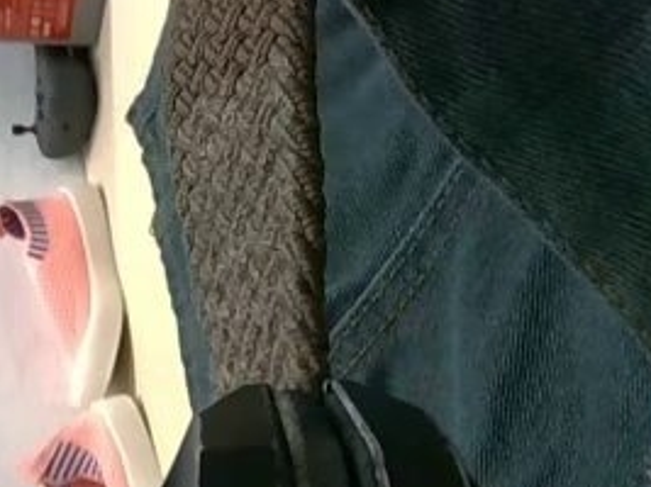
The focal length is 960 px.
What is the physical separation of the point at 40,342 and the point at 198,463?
2.055ft

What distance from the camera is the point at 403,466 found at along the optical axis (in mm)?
75

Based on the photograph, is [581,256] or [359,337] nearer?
[581,256]

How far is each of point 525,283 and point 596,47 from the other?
58 millimetres

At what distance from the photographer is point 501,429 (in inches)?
7.47

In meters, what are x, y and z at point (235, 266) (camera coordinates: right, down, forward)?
(-0.011, 0.003, 0.117)

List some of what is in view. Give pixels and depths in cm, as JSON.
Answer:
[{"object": "woven strap", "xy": [247, 74], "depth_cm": 12.5}]

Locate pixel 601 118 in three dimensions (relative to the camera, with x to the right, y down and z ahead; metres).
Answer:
(0.037, -0.017, 0.135)

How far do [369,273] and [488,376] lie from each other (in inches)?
2.11

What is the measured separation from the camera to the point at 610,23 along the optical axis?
13.1cm

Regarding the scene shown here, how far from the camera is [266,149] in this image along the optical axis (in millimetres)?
120

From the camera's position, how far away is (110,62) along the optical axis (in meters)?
0.64

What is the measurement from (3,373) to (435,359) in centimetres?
50.4

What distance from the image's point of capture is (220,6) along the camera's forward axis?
131 mm

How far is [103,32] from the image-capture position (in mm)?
663

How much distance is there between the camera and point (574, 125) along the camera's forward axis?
0.14 metres

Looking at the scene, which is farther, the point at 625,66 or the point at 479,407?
the point at 479,407
